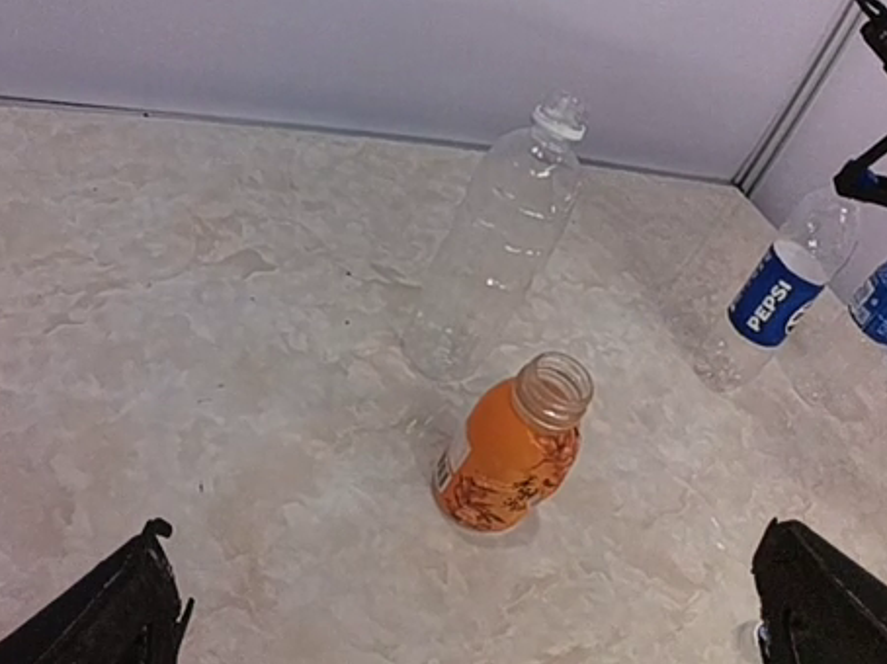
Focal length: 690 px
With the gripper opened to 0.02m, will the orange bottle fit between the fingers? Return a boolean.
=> False
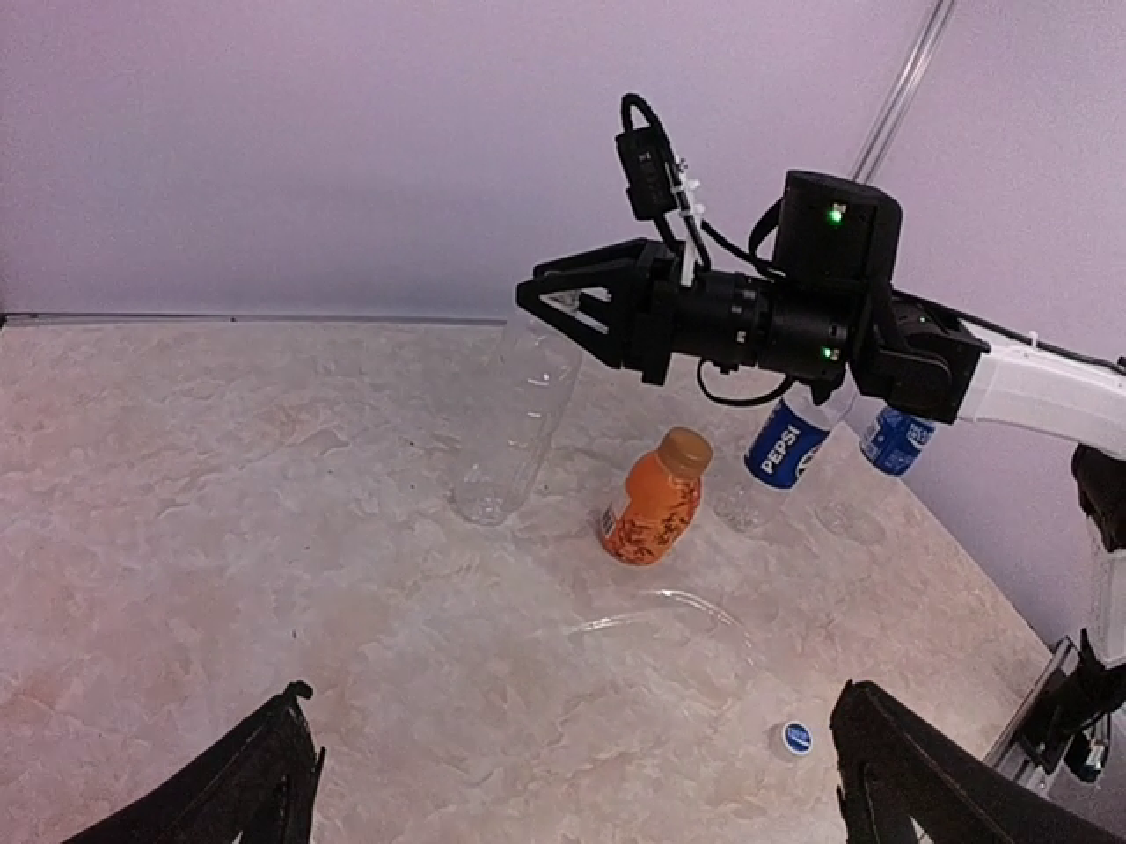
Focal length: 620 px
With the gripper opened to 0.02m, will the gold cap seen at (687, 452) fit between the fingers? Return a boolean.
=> False
